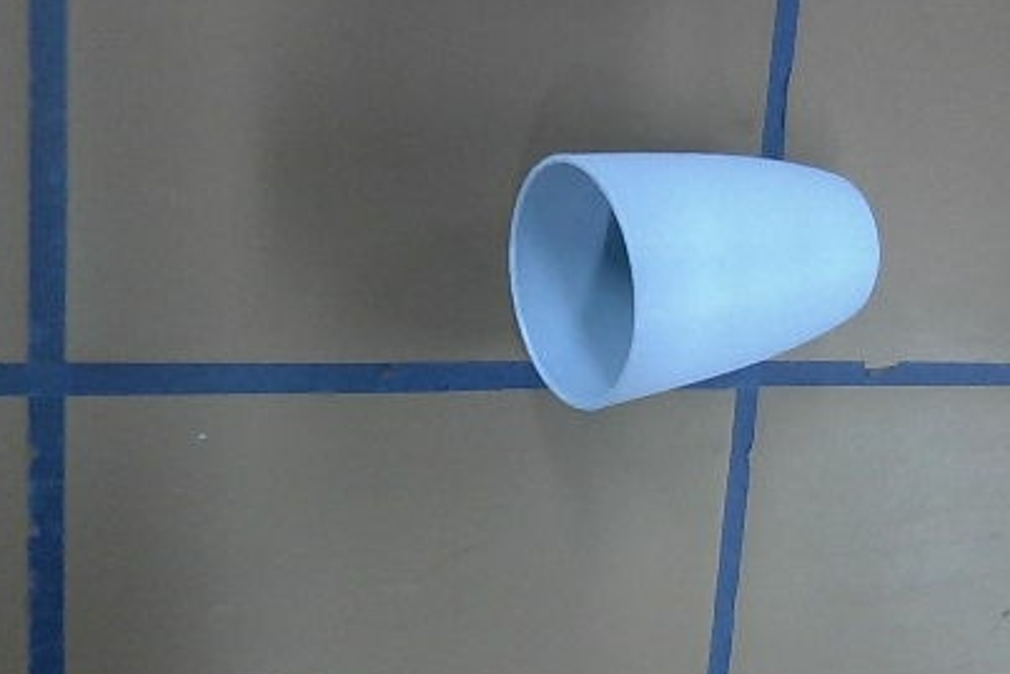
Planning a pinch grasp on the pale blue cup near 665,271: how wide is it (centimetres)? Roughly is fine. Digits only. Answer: 7
